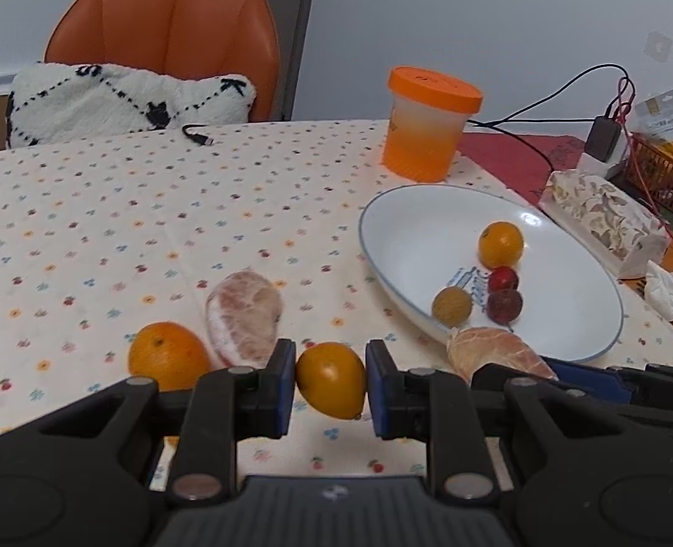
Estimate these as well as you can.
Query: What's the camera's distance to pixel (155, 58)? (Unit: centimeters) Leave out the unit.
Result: 82.7
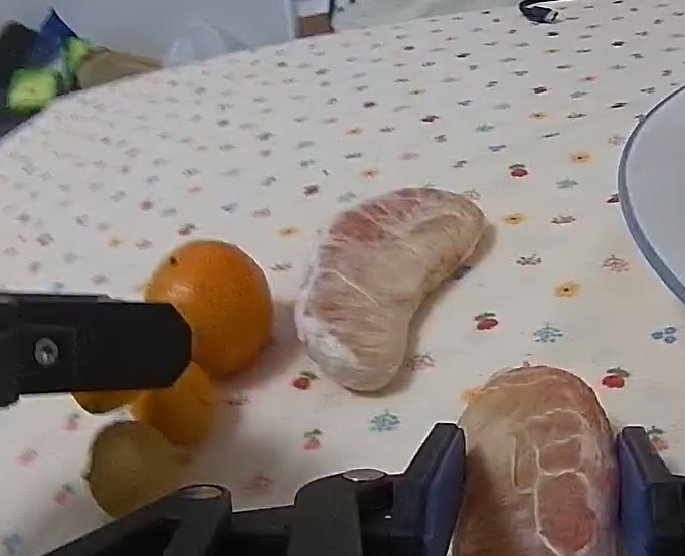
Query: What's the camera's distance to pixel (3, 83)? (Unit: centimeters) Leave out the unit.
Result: 183.4
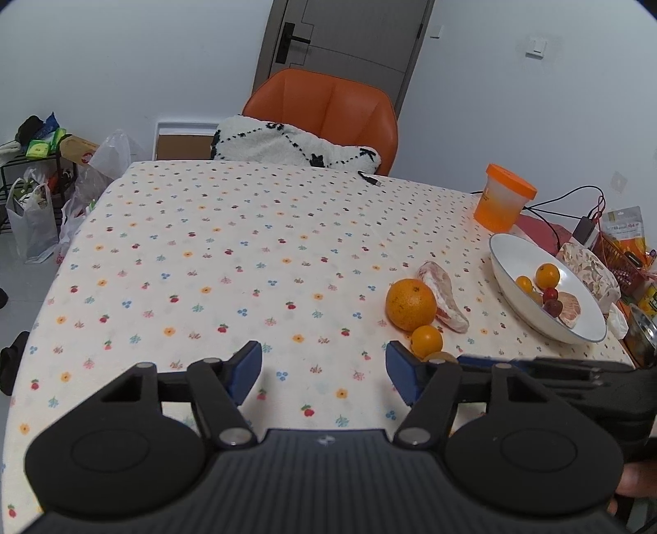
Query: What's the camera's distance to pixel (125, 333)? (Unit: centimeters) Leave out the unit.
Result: 17.2
